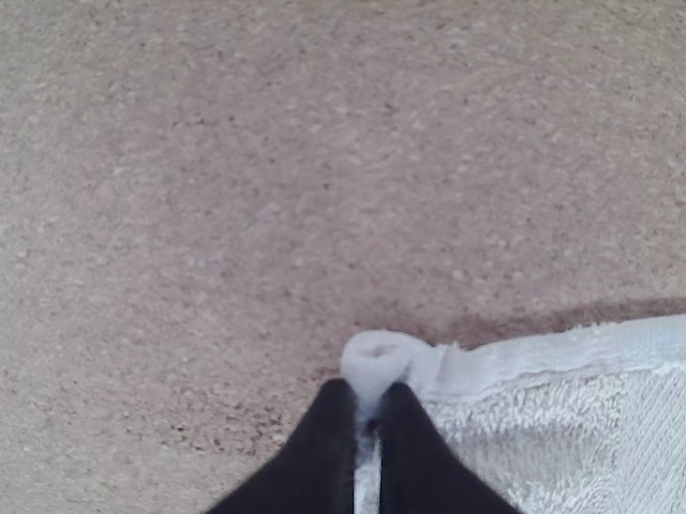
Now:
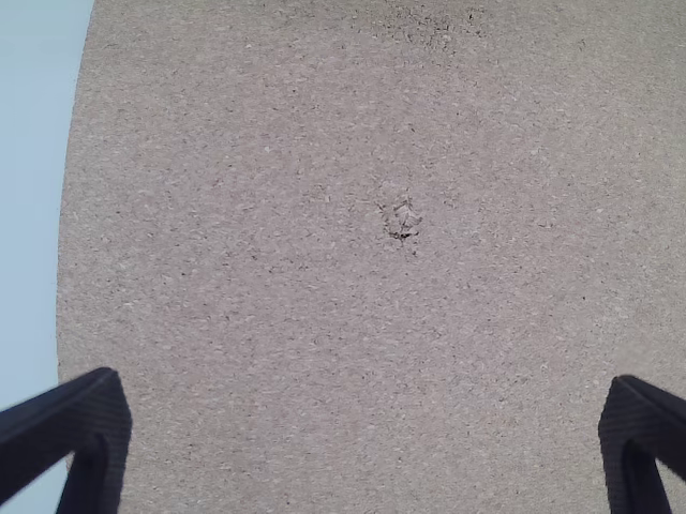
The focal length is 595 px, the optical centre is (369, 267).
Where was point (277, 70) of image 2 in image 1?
[69, 485]
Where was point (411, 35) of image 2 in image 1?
[220, 440]
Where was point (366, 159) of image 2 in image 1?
out of view
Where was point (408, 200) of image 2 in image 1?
out of view
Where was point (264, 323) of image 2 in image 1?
out of view
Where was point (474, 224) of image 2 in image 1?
out of view
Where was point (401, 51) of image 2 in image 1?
[213, 466]
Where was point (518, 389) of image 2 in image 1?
out of view
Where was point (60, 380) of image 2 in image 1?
out of view
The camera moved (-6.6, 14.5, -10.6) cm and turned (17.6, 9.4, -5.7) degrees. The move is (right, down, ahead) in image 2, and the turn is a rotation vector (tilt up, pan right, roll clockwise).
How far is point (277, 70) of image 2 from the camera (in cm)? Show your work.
Same point in image 1: (69, 485)
Lens distortion: too large to triangulate
Estimated depth ≈ 19.1 cm
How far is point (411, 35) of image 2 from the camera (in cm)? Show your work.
Same point in image 1: (220, 440)
Lens distortion: too large to triangulate
Estimated depth ≈ 19.6 cm
